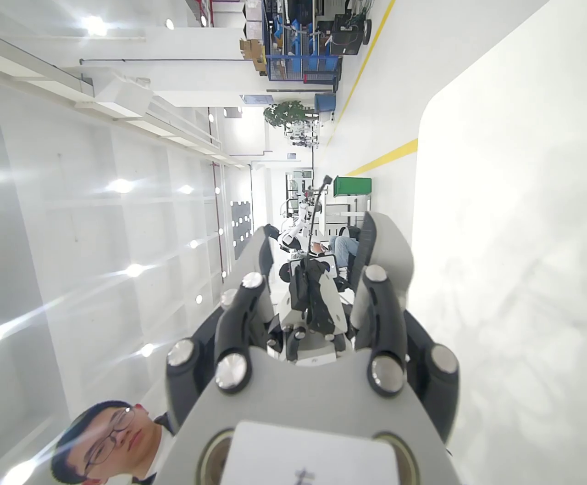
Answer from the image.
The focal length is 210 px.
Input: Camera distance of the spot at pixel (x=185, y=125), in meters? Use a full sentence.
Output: The depth of the spot at pixel (x=185, y=125) is 5.450 m.
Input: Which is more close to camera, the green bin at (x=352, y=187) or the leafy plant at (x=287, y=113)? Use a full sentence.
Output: Between the green bin at (x=352, y=187) and the leafy plant at (x=287, y=113), the lens is nearest to the green bin.
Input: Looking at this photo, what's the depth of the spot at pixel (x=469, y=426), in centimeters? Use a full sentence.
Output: The estimated depth of the spot at pixel (x=469, y=426) from the camera is 27.7 cm.
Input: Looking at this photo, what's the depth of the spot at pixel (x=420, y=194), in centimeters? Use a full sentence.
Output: From where the picture was taken, the spot at pixel (x=420, y=194) is about 40.5 cm away.
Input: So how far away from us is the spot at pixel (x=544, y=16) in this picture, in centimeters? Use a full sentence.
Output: The spot at pixel (x=544, y=16) lies at roughly 18.9 cm from the camera.
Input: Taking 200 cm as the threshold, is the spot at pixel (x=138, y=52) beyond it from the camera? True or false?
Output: True.
